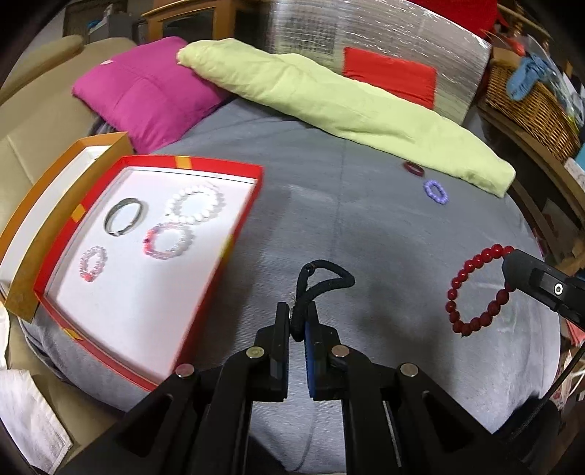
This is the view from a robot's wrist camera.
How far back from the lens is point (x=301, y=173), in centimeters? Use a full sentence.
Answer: The camera is separated from point (x=301, y=173) by 32.4 centimeters.
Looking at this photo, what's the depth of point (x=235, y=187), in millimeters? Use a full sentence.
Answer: The estimated depth of point (x=235, y=187) from the camera is 278 millimeters.
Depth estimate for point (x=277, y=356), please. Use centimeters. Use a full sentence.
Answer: Point (x=277, y=356) has a depth from the camera of 8.0 centimeters.
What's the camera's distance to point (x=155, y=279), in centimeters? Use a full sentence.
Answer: From where the picture was taken, point (x=155, y=279) is about 19.4 centimeters away.
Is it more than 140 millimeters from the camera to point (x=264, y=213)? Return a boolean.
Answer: True
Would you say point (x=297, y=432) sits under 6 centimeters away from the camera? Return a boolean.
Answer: False
